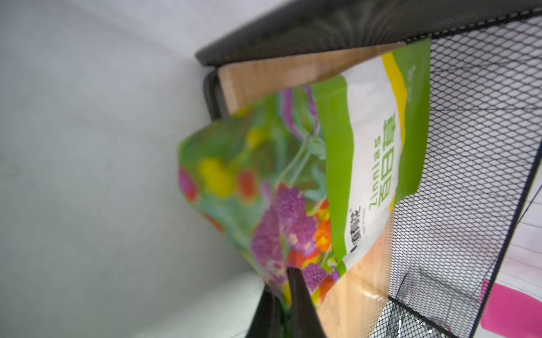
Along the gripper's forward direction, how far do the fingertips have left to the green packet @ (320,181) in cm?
2.1
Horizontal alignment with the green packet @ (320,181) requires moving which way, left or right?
right
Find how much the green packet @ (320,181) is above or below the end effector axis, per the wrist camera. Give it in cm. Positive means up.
3.9
